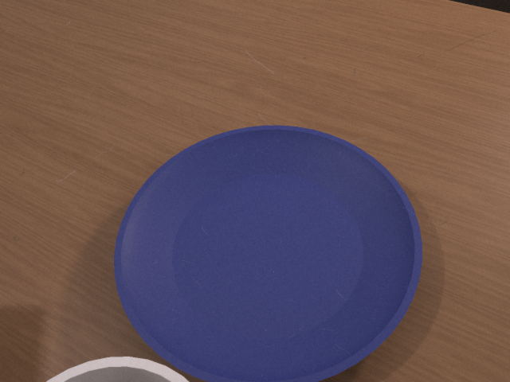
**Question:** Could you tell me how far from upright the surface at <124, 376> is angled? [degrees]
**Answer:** approximately 0°

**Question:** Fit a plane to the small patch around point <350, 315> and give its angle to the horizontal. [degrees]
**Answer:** approximately 26°

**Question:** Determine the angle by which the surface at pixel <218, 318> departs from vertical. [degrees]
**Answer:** approximately 90°

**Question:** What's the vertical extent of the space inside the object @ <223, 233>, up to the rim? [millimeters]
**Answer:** approximately 13mm

